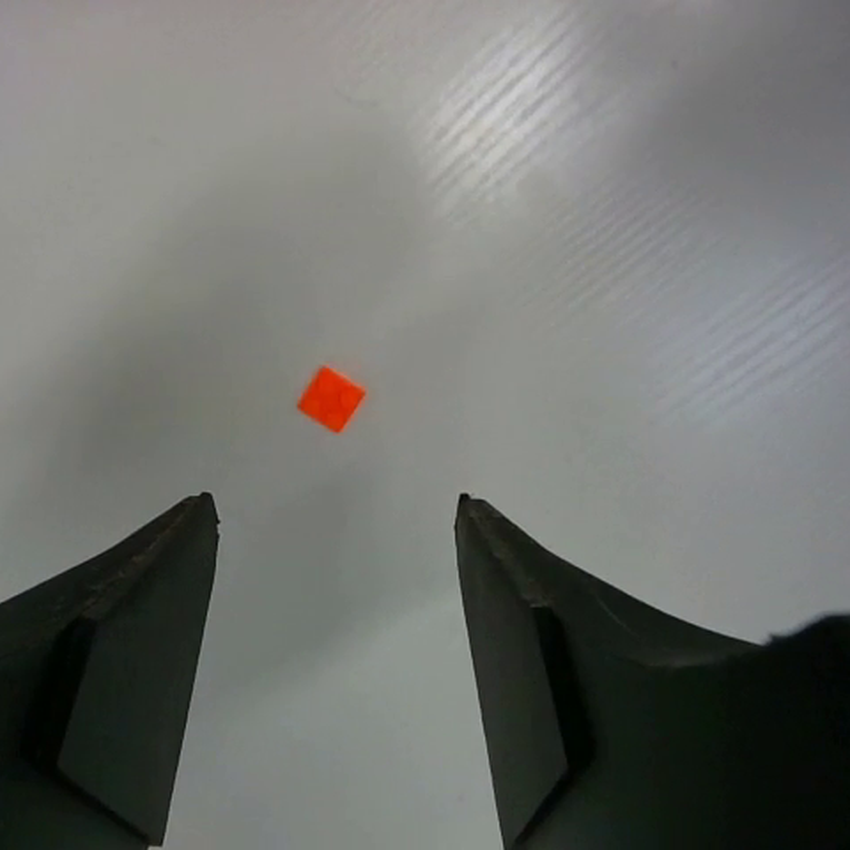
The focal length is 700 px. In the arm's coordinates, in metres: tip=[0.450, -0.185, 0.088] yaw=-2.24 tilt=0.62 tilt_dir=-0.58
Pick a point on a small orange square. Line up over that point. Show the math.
Small orange square: pixel (332, 397)
Where the gripper would land: (356, 425)
Gap right in the picture ~ -0.007 m
Gap up in the picture ~ 0.009 m
Picture right, in the arm's axes = (cos(yaw), sin(yaw)) = (cos(-2.24), sin(-2.24)) = (-0.620, -0.784)
Picture up, in the arm's axes = (-sin(yaw), cos(yaw)) = (0.784, -0.620)
Move = gap right * picture right + gap up * picture up = -0.007 * (-0.620, -0.784) + 0.009 * (0.784, -0.620) = (0.011, 0.000) m
Target = tip + move = (0.450, -0.185) + (0.011, 0.000) = (0.461, -0.185) m
Length of the move = sqrt(0.011**2 + 0.000**2) = 0.011 m
Lined up to begin with (within 0.02 m)? 0.011 < 0.02, so yes
